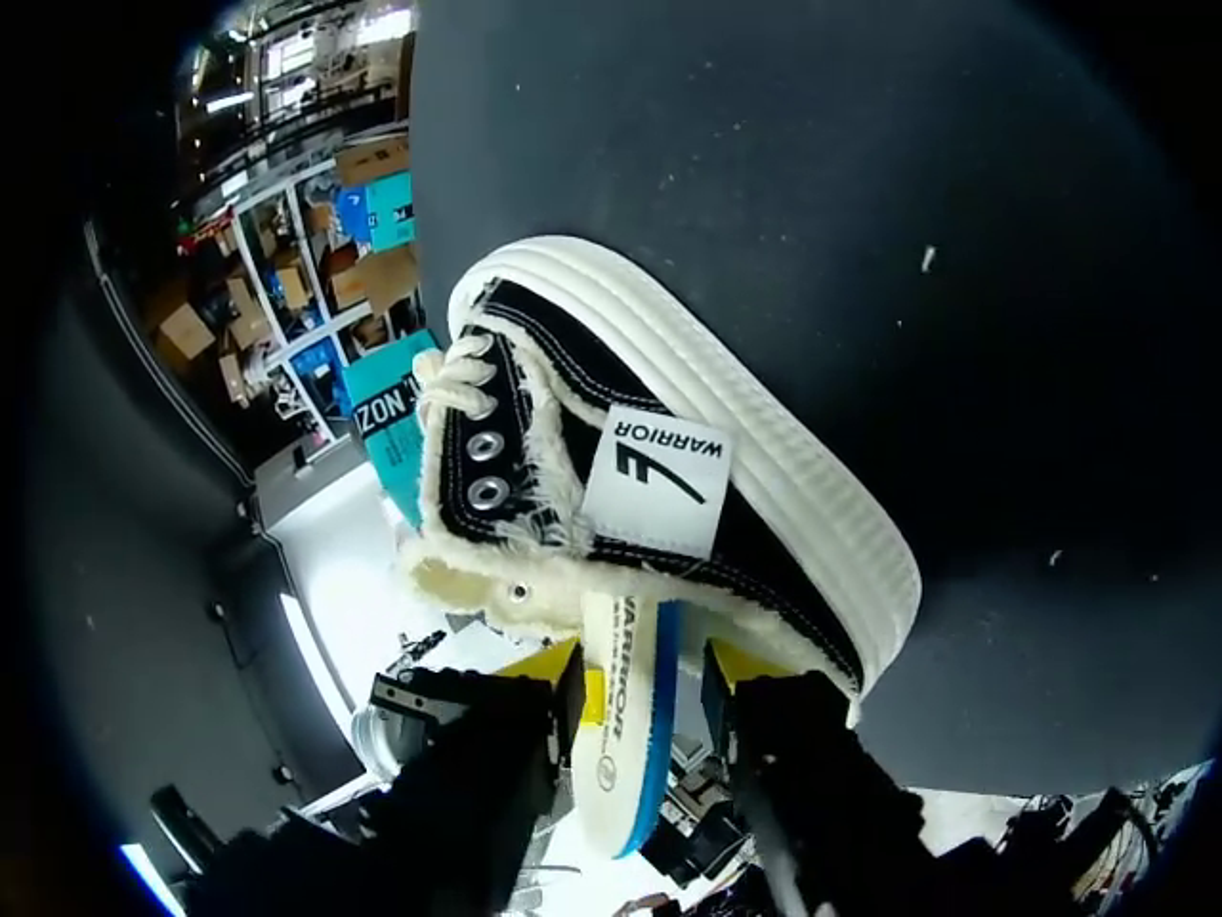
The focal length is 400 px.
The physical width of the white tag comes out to 3.7 centimeters.
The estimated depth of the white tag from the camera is 10.9 centimeters.
